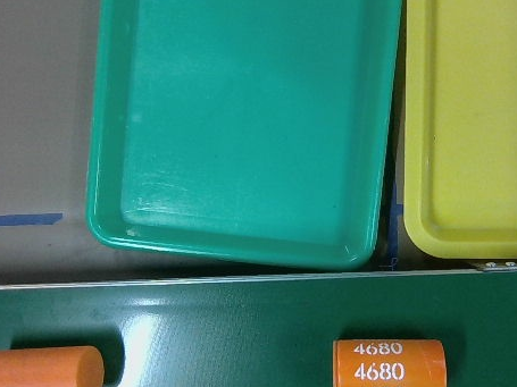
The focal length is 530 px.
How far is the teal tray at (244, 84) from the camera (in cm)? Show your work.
Physical span ≈ 24.9 cm
Edge pixels: (96, 99), (387, 122)
Span in pixels = sqrt((387 - 96)^2 + (122 - 99)^2) = 292 px
Depth = focal length * physical span / span in pixels = 530 * 24.9 / 292 = 45.2 cm
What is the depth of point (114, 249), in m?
0.485
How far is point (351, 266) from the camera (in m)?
0.451
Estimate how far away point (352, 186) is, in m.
0.467
